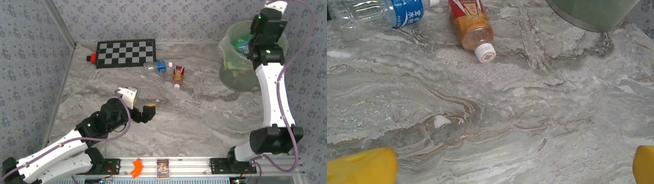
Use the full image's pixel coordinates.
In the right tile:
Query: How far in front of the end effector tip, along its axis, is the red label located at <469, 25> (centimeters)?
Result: About 30.0 centimeters.
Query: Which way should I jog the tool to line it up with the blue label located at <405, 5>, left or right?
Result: Left.
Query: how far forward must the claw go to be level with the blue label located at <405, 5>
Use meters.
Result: About 0.300 meters.
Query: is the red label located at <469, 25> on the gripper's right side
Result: No.
